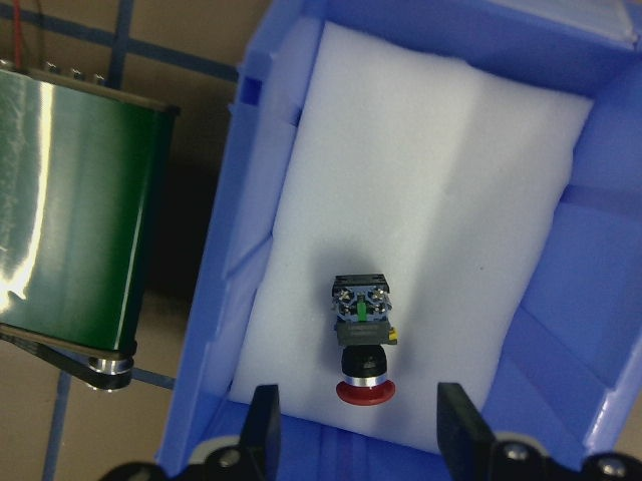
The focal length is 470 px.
Not the pixel distance, the real one: how far is point (55, 27) from point (567, 82)? (in cm) 34.0
Tell me how far into the scene point (288, 31) sits, measured from the camera. (in cm) 19.7
Using depth, how far is point (593, 153) from point (220, 49)? (in cm) 24.7
how far apart point (594, 329) and point (276, 154)
(in cm) 19.0
